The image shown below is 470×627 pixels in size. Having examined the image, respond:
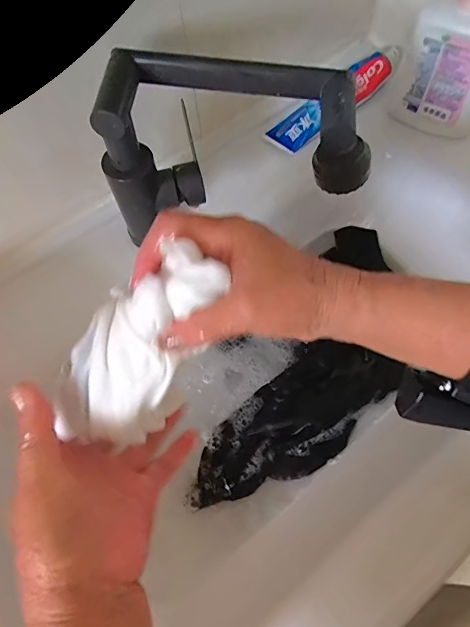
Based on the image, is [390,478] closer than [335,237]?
Yes

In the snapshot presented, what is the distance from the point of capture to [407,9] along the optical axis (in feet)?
1.818

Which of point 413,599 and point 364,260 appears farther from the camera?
point 364,260

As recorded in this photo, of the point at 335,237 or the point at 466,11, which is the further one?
the point at 335,237

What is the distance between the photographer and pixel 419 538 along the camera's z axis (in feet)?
1.406

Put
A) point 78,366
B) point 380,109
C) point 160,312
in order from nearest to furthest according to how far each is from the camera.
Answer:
1. point 160,312
2. point 78,366
3. point 380,109

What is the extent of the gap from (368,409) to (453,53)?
38.5cm

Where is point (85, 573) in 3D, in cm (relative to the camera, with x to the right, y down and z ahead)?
(-7.9, 13.7, 22.8)

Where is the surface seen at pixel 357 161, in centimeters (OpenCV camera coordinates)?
(10.1, -12.5, 35.6)

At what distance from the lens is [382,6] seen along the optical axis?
0.558 m

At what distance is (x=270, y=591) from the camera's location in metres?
0.418

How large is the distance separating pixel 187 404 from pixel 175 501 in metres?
0.103

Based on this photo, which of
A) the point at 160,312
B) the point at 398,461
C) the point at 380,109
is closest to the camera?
the point at 160,312

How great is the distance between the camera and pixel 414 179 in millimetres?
520

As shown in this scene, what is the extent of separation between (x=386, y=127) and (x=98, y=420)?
0.498 m

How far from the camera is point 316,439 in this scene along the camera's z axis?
1.549 ft

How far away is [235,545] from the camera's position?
1.423 ft

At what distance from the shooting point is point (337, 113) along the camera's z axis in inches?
12.99

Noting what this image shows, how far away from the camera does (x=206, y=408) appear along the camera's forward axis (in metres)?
0.494

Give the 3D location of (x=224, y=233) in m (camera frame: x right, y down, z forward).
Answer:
(-0.006, -0.045, 0.244)

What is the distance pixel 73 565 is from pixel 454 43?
548mm

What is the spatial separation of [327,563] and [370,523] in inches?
2.33

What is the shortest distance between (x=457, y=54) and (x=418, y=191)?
14.3 centimetres
